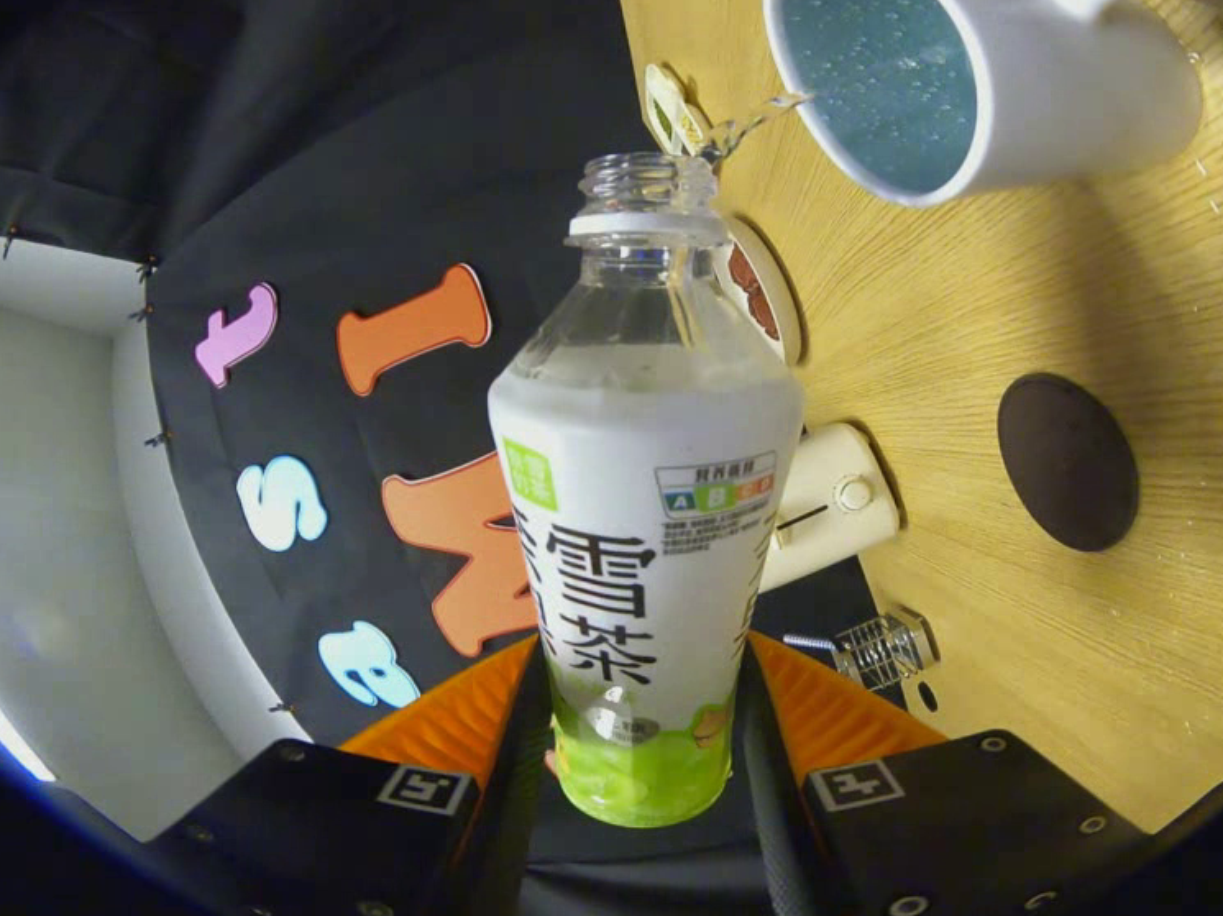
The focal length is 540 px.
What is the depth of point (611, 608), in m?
0.093
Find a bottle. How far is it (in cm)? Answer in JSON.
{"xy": [644, 491], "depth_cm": 8.2}
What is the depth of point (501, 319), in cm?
79.2
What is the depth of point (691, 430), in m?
0.079
